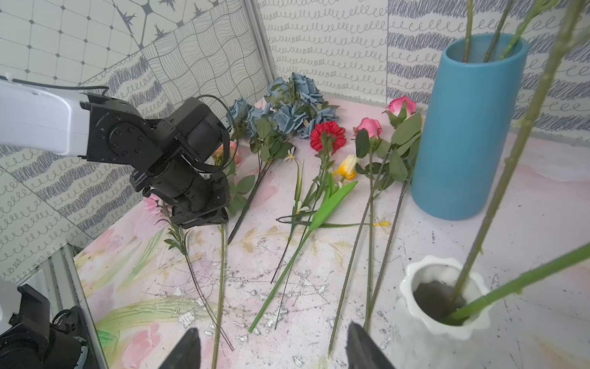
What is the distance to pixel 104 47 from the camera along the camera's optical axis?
51.5 cm

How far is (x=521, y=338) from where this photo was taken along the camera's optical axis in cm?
29.9

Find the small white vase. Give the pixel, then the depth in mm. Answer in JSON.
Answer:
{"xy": [439, 326], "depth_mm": 163}

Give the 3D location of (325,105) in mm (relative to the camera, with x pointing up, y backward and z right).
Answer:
(165, -593, 64)

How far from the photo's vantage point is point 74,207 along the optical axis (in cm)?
55.9

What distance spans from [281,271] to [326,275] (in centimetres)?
7.1

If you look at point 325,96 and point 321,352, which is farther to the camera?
point 325,96

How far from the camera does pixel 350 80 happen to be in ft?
2.261

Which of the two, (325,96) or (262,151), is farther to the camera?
(325,96)

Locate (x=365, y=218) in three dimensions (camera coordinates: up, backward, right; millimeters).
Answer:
(-51, -425, 110)

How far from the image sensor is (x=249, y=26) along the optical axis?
0.764 metres

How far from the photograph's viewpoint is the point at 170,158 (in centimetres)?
31.7

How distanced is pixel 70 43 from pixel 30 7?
6.8cm

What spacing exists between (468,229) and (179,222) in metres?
0.437

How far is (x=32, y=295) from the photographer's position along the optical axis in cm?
30.9

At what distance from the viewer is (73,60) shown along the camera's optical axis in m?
0.483

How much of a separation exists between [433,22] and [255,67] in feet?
1.656
